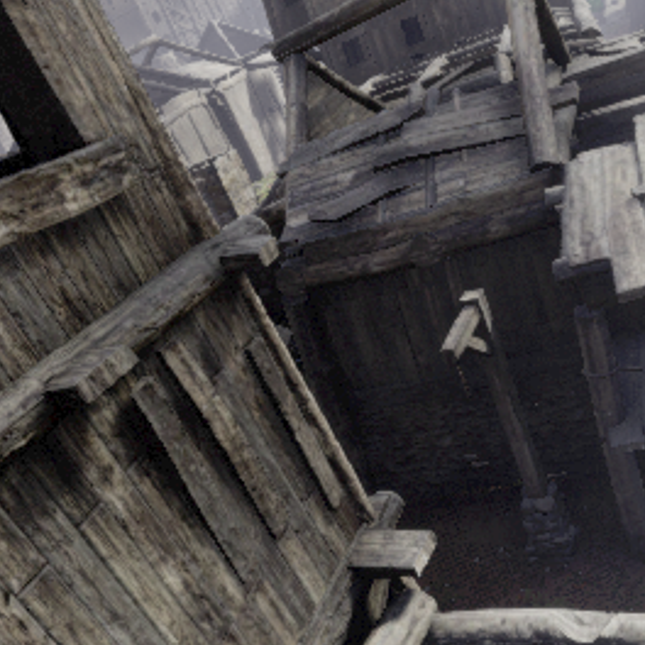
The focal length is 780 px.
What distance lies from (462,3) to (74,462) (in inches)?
1134

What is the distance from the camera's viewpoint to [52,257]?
15.4 ft

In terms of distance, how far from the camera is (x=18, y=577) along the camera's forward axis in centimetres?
399

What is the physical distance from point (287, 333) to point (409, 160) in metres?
9.17

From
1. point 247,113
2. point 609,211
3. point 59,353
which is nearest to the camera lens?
point 59,353

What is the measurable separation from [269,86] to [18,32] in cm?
4956

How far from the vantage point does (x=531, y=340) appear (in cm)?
1293

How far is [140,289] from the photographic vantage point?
516cm

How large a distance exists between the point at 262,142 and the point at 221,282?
4463cm

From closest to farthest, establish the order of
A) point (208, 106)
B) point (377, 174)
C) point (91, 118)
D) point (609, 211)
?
point (91, 118), point (609, 211), point (377, 174), point (208, 106)

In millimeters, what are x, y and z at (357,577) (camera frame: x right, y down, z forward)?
(318, 2155, 6396)

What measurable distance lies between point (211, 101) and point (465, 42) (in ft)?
73.4

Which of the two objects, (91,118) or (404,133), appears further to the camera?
(404,133)

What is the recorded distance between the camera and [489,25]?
29587mm

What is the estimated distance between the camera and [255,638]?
17.4 feet

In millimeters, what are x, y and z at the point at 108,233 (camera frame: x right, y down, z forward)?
(-1278, -522, 5096)

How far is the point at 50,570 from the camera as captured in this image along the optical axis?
4.14 m

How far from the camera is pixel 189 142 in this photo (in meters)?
41.1

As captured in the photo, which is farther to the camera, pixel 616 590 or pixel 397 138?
pixel 397 138

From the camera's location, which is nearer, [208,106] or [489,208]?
[489,208]

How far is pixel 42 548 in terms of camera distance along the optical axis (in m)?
4.14

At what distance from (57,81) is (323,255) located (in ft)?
28.5

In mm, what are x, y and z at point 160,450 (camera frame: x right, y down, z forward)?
(-969, 808, 4911)
